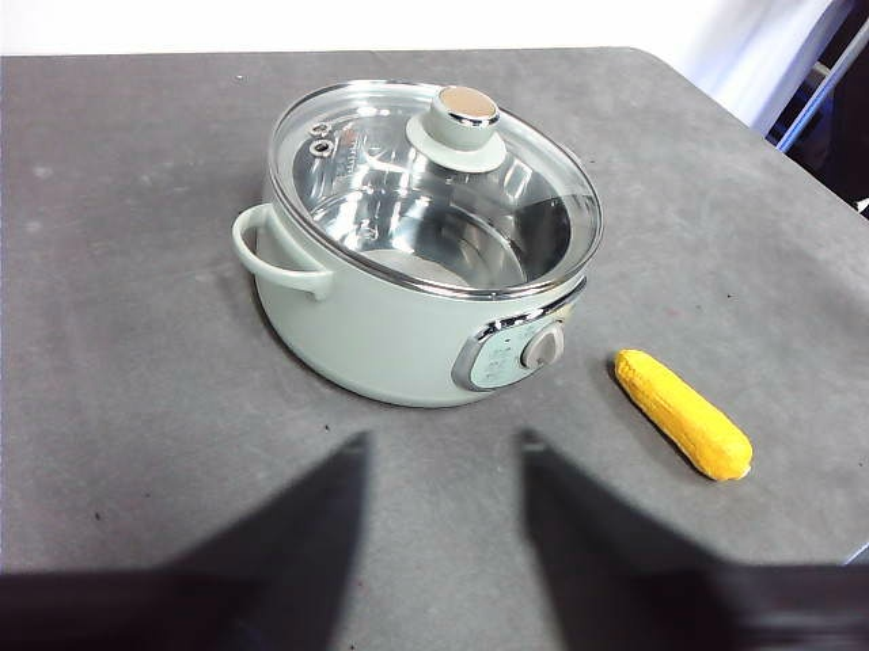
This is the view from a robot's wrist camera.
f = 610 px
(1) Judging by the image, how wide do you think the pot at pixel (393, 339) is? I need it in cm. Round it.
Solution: Looks like 22 cm.
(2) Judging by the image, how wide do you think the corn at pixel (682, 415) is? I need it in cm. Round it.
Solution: Looks like 4 cm.
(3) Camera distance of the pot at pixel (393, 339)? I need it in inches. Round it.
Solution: Somewhere near 15 in.
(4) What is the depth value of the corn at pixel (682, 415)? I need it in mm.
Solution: 483 mm.
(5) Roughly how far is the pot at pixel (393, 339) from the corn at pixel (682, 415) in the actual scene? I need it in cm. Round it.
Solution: Around 25 cm.
